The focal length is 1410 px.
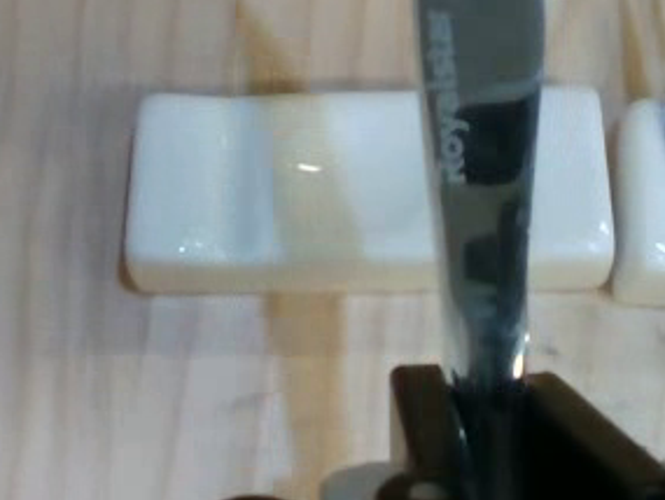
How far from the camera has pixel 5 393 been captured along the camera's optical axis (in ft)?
1.031

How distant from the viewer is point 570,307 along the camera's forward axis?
0.318 meters

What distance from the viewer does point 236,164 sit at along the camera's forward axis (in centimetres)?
31.1

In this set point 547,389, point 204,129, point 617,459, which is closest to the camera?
point 617,459

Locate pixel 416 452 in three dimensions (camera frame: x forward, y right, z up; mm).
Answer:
(153, 9, -22)

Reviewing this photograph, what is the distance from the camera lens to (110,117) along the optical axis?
0.333 m

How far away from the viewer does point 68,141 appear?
1.087 feet

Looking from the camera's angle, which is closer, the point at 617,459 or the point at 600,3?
the point at 617,459

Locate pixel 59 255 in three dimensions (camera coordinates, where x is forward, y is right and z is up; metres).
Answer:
(0.323, -0.063, -0.001)

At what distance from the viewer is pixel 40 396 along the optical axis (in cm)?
31.4

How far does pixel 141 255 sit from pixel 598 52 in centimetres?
11.9

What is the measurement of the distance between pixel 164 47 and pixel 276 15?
2.8 cm

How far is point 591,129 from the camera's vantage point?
0.312 meters

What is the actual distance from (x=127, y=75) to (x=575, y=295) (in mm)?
117

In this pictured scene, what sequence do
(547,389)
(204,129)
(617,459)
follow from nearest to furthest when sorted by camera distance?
(617,459) → (547,389) → (204,129)

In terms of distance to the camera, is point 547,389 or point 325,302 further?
point 325,302

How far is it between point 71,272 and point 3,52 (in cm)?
5.9

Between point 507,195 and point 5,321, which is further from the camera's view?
point 5,321

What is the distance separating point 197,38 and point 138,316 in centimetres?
7.0

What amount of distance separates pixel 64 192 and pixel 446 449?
0.635ft

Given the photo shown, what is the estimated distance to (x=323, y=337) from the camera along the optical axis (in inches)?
12.45

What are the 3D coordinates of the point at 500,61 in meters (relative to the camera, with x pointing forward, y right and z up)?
(0.153, 0.018, 0.020)

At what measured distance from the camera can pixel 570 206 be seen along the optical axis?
1.001 feet
